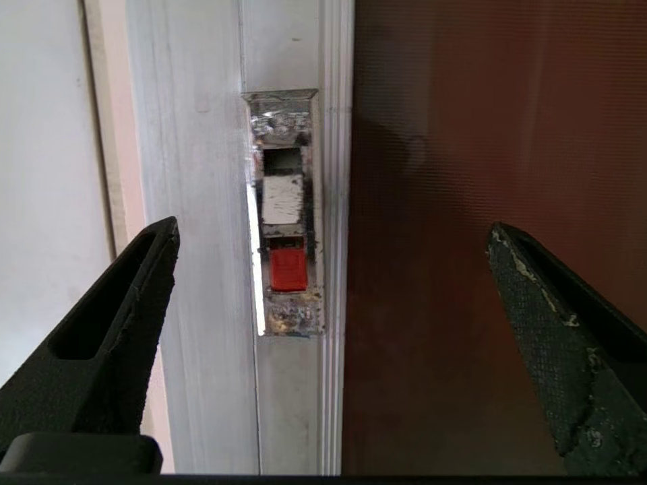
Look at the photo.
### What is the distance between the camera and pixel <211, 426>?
19.4 cm

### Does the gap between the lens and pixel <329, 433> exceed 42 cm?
No

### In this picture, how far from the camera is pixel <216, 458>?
19.7 cm

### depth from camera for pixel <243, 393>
18.9 cm

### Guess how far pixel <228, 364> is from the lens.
18.6 cm

